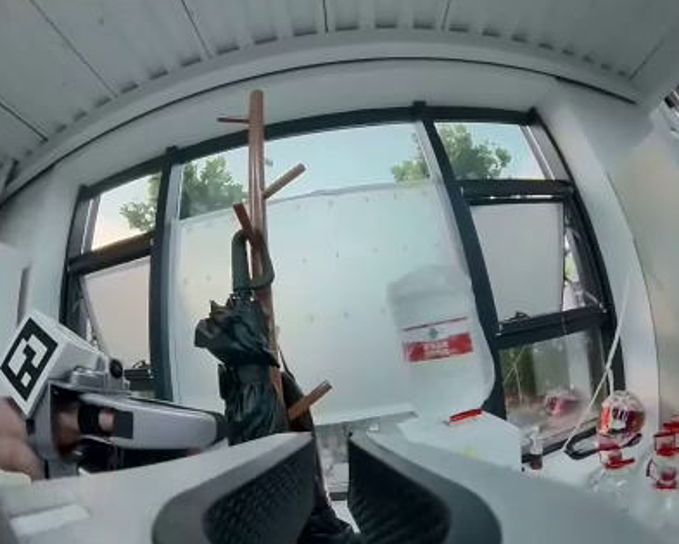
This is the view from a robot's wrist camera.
Q1. How far does the point at (382,353) lie from the point of view of this shot? Tell me briefly.
A1. 46.7 in.

Q2. What's the camera's distance to the point at (348,197)? Tell me briefly.
A2. The point at (348,197) sits about 56.8 in away.

Q3. At what distance from the camera does the point at (465,253) appear? Tell me briefly.
A3. I'd estimate 48.6 in.

Q4. Range to the point at (190,135)? Tell me briefly.
A4. 59.9 in.

Q5. I wonder if the point at (545,455) is further away from the camera than the point at (256,382).
A5. Yes

